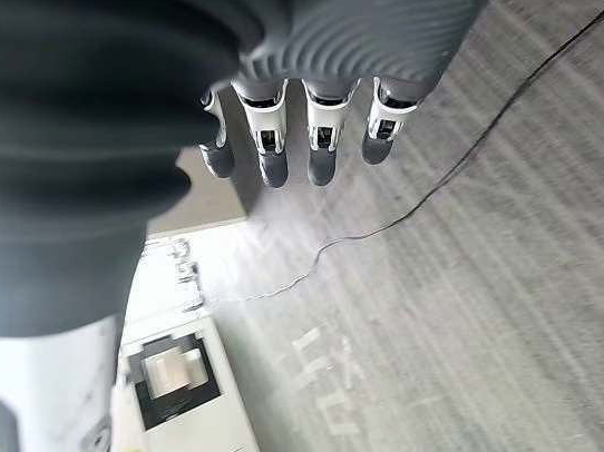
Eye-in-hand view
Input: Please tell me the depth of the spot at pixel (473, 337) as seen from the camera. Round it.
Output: Depth: 84 cm.
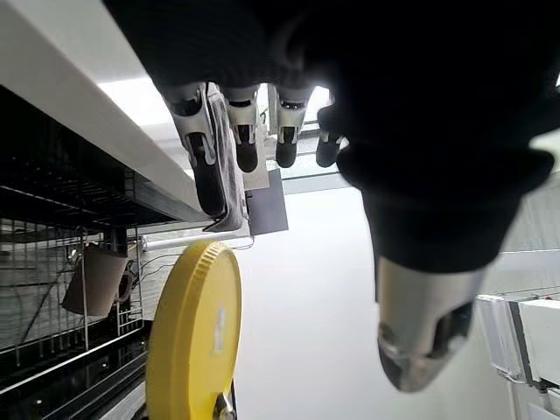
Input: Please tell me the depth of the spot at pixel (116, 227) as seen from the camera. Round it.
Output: Depth: 69 cm.
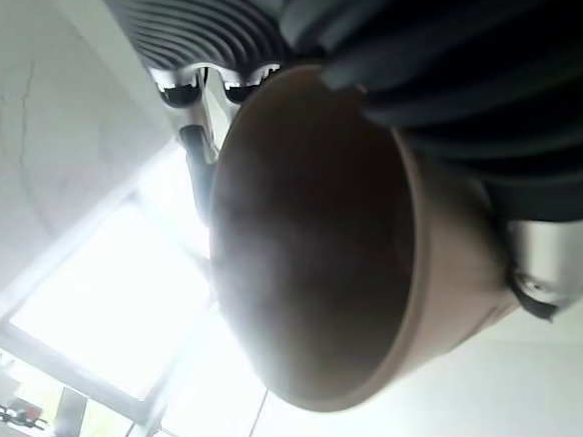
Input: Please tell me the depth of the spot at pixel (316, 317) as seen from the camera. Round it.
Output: Depth: 11 cm.
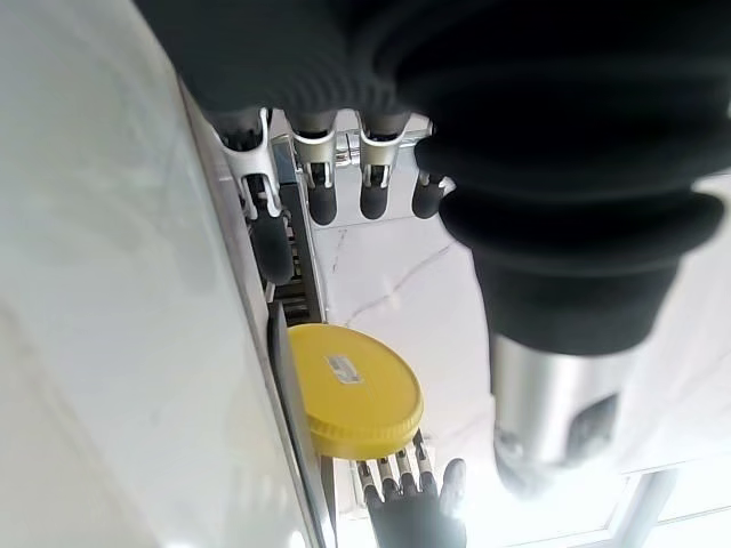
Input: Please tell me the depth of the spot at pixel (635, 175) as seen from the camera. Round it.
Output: Depth: 5 cm.
